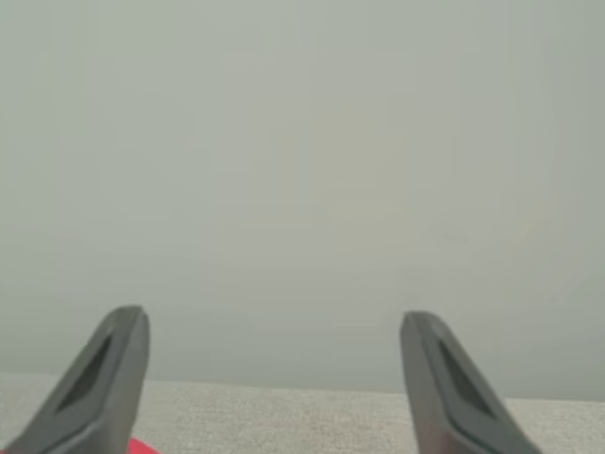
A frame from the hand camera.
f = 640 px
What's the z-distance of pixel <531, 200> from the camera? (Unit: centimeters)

Looks like 61 cm.

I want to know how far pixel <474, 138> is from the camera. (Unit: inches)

Depth: 24 in.

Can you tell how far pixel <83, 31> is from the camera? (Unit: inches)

It's 24 in away.

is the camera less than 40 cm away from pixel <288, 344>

no

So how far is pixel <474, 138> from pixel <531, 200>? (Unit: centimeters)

Close to 8 cm.

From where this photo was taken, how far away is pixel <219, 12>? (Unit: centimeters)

59 cm, roughly.

